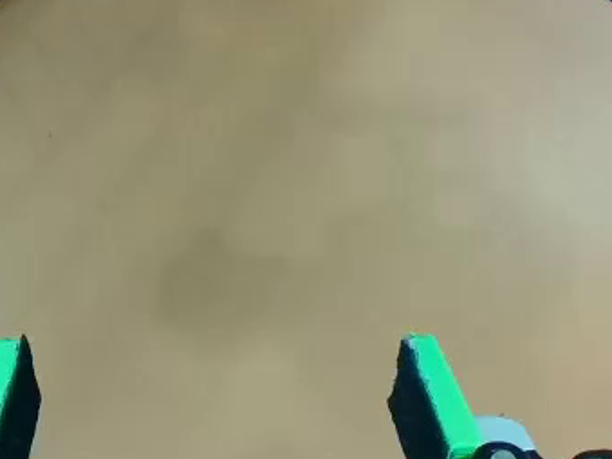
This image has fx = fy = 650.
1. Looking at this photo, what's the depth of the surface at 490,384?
33.5 centimeters
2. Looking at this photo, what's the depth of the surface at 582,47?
36.2 centimeters
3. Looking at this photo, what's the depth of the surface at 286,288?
30.6 centimeters
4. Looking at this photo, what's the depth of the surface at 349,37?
31.9 centimeters
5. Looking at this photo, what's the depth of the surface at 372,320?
31.7 centimeters
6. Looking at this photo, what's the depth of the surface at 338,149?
31.5 centimeters
